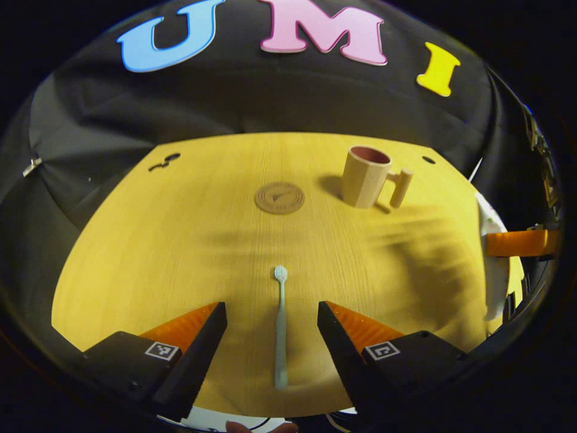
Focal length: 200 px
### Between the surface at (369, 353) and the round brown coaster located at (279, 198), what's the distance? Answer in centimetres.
Roughly 32.1 centimetres.

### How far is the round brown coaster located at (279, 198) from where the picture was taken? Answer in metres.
Roughly 0.360 metres.

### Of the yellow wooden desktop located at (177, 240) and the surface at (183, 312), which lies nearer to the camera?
The surface at (183, 312).

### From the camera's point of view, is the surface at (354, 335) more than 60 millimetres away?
Yes.

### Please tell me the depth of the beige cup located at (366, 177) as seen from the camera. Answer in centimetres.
Roughly 28.2 centimetres.

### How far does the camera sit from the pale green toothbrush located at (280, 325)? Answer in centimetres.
Roughly 18.8 centimetres.

